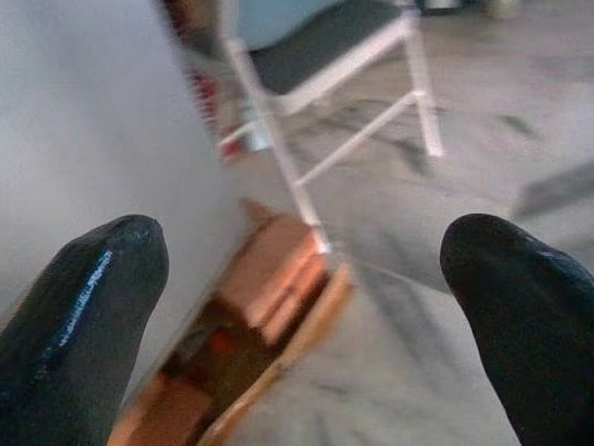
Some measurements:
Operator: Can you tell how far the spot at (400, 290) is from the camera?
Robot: 944 mm
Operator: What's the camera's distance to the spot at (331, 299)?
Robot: 906 mm
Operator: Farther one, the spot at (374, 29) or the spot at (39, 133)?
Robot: The spot at (374, 29)
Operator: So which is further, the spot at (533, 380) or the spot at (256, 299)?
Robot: The spot at (256, 299)
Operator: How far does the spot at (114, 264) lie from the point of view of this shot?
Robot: 76 mm
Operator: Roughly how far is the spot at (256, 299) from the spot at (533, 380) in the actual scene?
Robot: 726 mm
